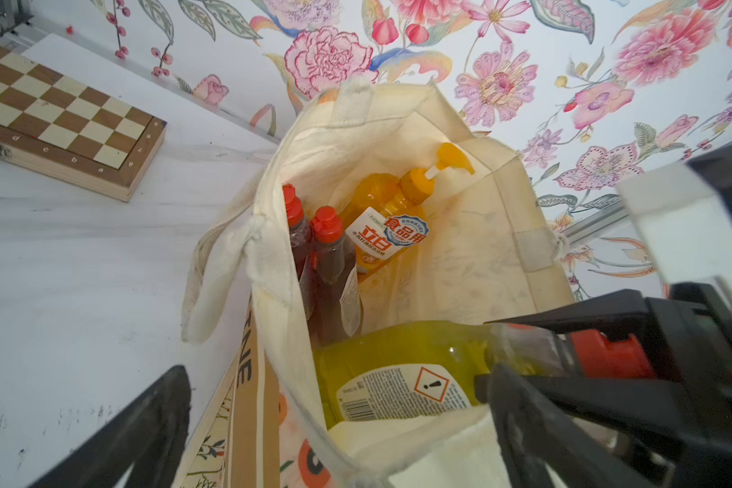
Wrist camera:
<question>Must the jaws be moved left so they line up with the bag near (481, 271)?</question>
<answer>No</answer>
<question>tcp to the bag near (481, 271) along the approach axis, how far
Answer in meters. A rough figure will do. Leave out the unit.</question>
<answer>0.19</answer>
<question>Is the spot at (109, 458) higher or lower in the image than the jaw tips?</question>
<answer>Lower</answer>
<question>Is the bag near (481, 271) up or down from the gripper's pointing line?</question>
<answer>down</answer>
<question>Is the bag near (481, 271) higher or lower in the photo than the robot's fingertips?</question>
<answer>Higher</answer>
